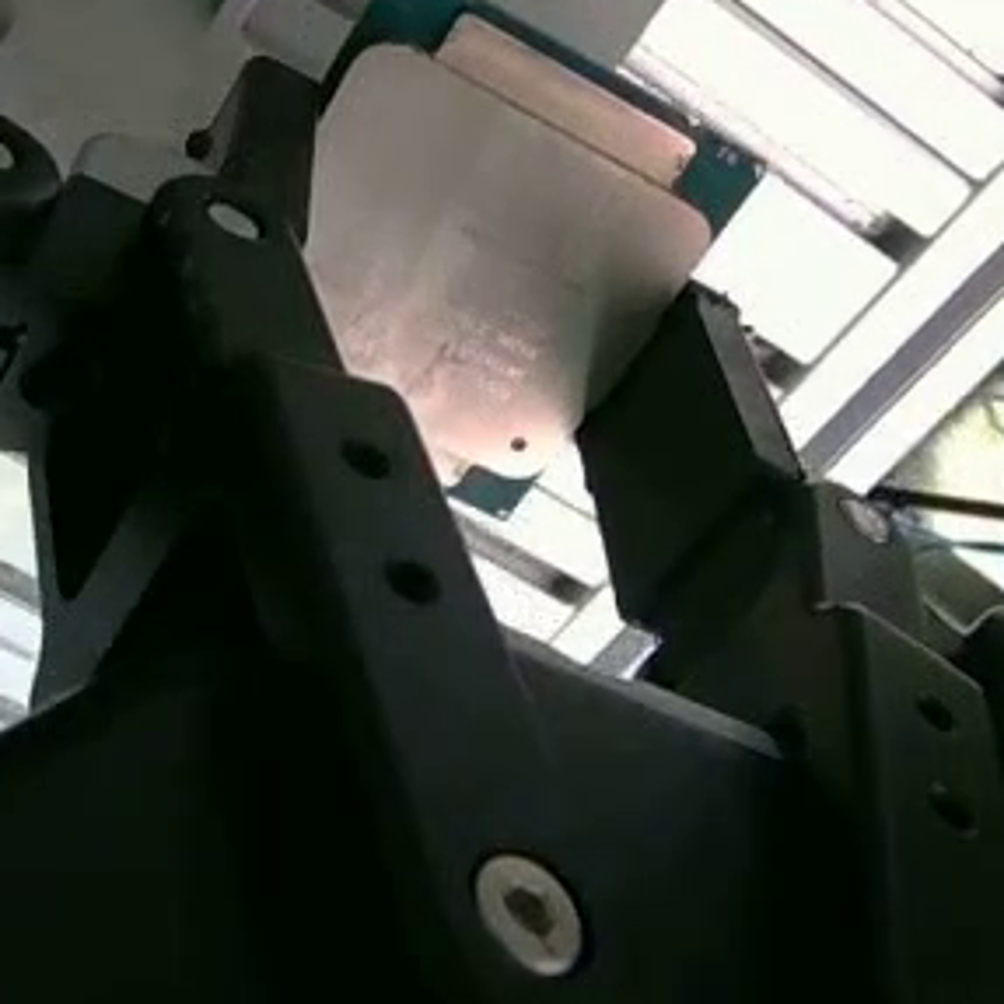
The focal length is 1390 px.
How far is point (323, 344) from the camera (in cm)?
10.0
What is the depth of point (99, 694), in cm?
7.3
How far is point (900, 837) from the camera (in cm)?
7.8
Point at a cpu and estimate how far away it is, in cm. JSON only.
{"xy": [505, 306], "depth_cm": 14.5}
